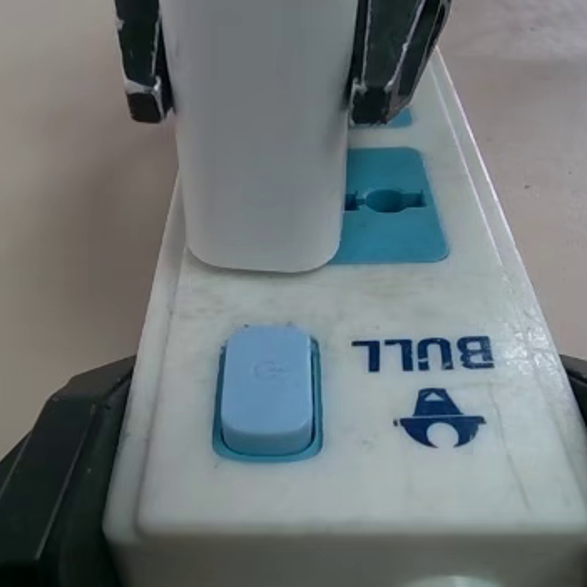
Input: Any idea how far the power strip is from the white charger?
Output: roughly 0.045 m
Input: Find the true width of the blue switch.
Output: Somewhere near 0.012 m.
